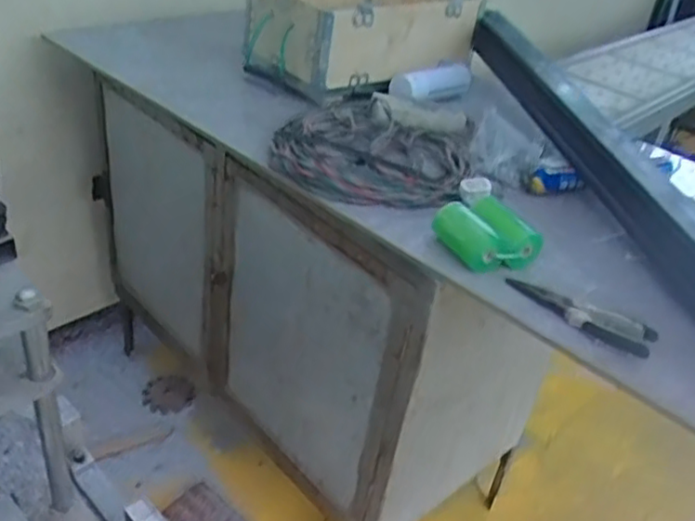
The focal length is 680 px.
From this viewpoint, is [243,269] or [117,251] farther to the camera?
[117,251]

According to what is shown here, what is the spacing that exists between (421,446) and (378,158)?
0.595m

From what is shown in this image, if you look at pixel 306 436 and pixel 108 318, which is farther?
pixel 108 318

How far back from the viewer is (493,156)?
1.170 m

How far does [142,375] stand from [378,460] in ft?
3.215

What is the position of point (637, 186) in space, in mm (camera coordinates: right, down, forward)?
(454, -116, 1068)

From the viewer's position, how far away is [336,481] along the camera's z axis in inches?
51.45

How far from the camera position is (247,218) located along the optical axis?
123.4 cm

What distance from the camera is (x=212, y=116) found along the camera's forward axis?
48.30 inches

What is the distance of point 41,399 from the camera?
1.933 ft

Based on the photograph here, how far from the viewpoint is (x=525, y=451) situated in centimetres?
187.7

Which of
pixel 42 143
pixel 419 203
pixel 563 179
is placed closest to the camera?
pixel 419 203

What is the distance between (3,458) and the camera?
0.731 m

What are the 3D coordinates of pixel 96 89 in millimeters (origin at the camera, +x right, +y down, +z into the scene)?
(-540, -367, 1466)

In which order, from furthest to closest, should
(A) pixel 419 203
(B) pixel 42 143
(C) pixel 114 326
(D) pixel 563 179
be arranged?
(C) pixel 114 326 → (B) pixel 42 143 → (D) pixel 563 179 → (A) pixel 419 203

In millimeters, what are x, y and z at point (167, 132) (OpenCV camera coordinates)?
(-343, -245, 1304)

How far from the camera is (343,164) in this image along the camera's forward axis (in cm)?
108.0

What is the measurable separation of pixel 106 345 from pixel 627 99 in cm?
172.9

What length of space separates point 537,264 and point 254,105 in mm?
617

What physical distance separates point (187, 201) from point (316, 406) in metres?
0.482

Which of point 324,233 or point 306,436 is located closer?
point 324,233

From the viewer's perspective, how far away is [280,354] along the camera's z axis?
133.0cm

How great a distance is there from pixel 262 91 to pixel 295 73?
0.247 feet
